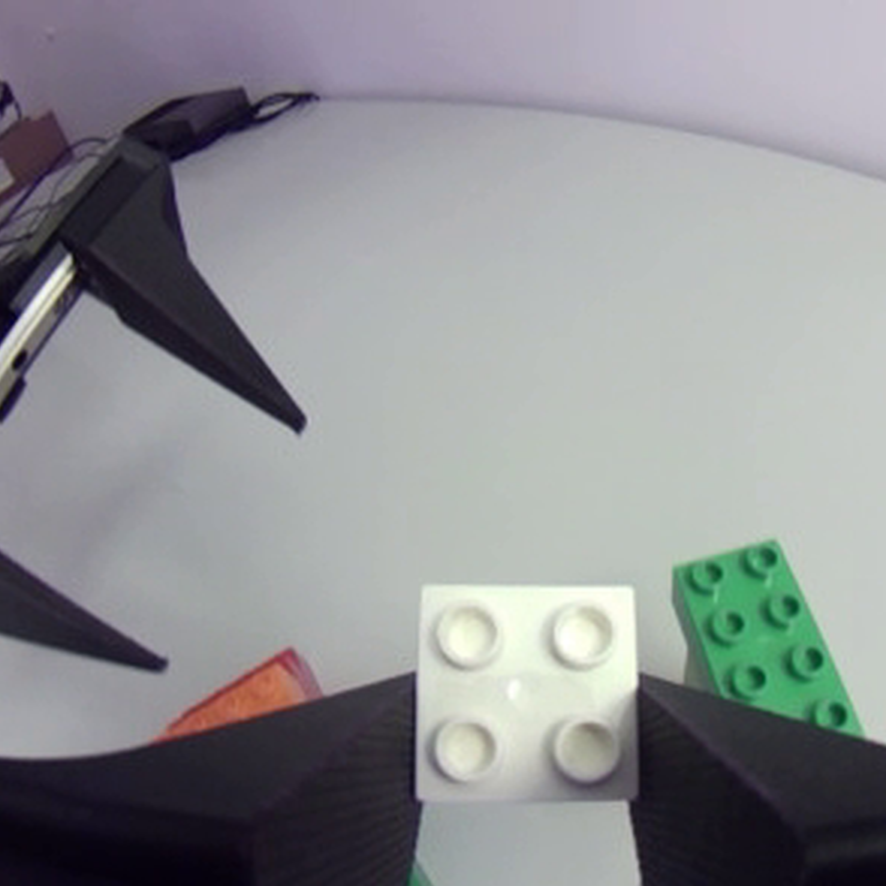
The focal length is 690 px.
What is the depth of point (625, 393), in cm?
37.3
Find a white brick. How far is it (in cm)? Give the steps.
Position in the image: (525, 652)
Endpoints: (525, 586), (525, 800)
Size in the image = 800 - 586 = 214 px
Real size ~ 3.1 cm
Depth = focal length * real size / size in the image = 690 * 3.1 / 214 = 10.0 cm
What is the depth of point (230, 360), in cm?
15.5
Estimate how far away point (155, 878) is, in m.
0.036
